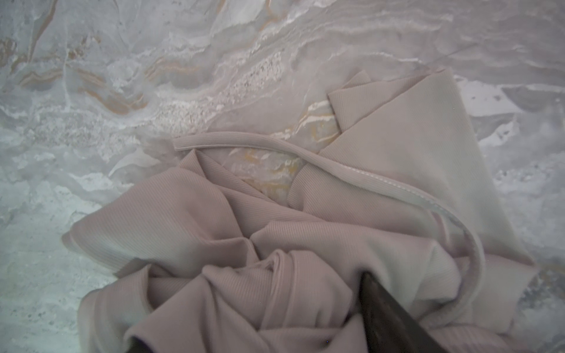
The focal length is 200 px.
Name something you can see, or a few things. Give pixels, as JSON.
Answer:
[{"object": "cloth", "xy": [214, 214]}]

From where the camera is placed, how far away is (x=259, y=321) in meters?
0.075

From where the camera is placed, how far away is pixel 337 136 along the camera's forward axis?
125mm

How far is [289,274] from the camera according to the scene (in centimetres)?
8.1

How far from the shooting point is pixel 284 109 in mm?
128

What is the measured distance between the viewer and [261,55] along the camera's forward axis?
0.129m

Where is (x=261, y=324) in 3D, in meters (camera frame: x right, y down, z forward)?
(-0.008, 0.053, 0.074)

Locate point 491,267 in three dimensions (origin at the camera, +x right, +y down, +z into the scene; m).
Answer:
(0.109, 0.047, 0.103)

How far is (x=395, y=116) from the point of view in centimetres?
11.9

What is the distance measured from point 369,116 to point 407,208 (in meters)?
0.054

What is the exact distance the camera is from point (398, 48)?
123 millimetres

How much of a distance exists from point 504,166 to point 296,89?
0.431 feet

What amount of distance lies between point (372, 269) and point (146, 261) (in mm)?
103

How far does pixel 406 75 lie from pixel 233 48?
0.111 meters

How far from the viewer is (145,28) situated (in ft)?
0.445

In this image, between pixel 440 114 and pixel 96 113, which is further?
pixel 96 113

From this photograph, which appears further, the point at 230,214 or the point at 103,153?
the point at 103,153

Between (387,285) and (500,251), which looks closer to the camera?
(387,285)
